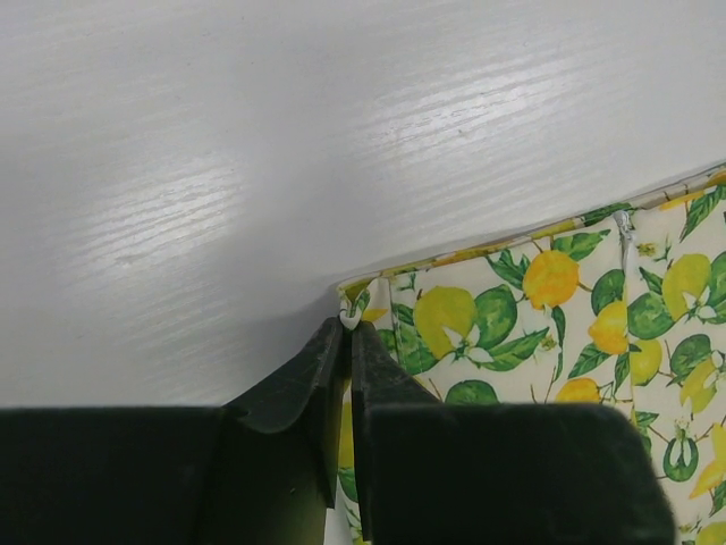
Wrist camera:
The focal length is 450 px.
What distance separates the surface at column 583, row 144 from the camera?
Options: 15.4 centimeters | 25.1 centimeters | 66.7 centimeters | 40.9 centimeters
15.4 centimeters
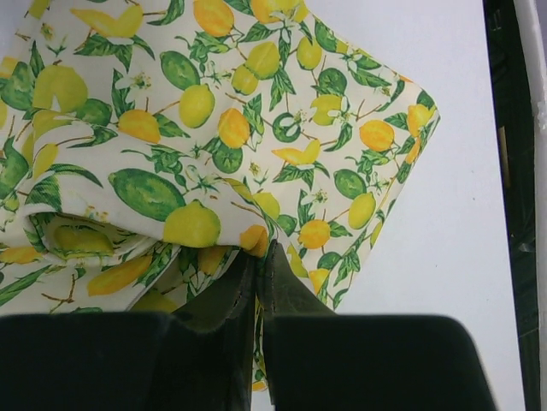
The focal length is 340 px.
What distance separates the surface at column 210, row 366 from the camera?
Options: 11.8 centimeters | 5.1 centimeters | 7.8 centimeters
5.1 centimeters
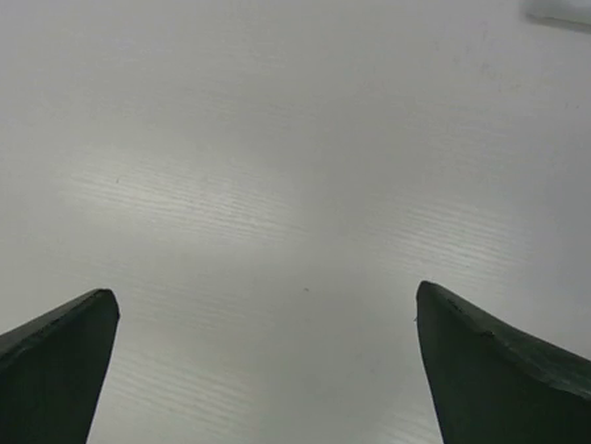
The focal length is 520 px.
What distance separates the surface at column 342, row 410 from the camera?
Options: 34.5 centimeters | 20.8 centimeters
34.5 centimeters
